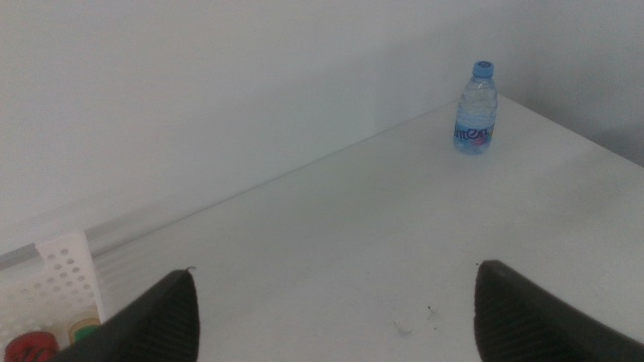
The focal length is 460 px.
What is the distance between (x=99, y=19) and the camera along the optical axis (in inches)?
21.18

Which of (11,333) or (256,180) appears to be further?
(256,180)

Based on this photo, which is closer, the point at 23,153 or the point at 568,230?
the point at 23,153

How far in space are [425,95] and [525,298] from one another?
86.2cm

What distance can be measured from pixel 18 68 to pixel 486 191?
0.651m

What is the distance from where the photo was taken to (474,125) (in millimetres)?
762

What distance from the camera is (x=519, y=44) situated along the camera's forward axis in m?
0.981

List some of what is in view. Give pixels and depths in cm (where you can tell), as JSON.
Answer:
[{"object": "water bottle", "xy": [475, 108]}, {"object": "dustbin", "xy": [55, 277], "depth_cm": 55.0}, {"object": "can", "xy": [30, 345], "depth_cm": 52.5}]

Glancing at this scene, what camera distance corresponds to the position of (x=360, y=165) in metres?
0.803

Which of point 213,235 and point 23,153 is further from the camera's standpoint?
point 213,235

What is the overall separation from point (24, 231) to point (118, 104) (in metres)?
0.224

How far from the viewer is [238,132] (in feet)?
2.398

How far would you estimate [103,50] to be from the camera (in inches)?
22.03

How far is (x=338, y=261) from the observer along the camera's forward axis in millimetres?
650

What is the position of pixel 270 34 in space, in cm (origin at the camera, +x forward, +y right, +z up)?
(66.5, -7.6, 21.3)

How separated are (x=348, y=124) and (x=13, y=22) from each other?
528 millimetres

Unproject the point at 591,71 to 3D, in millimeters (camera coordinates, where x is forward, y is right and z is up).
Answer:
(929, 544, 221)

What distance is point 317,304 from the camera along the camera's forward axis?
599mm
